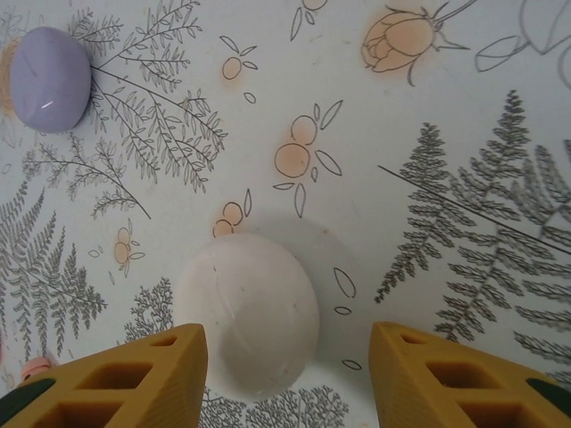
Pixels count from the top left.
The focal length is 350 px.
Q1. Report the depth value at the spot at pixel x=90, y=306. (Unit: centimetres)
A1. 17.1 centimetres

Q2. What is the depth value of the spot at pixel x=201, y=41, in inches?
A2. 5.3 inches

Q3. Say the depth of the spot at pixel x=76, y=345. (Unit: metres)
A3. 0.177 metres

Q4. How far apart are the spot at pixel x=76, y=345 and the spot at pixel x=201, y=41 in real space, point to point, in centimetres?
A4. 15.8 centimetres

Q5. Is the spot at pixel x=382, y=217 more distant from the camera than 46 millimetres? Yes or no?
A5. Yes

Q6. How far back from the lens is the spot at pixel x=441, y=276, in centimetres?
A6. 8.9 centimetres

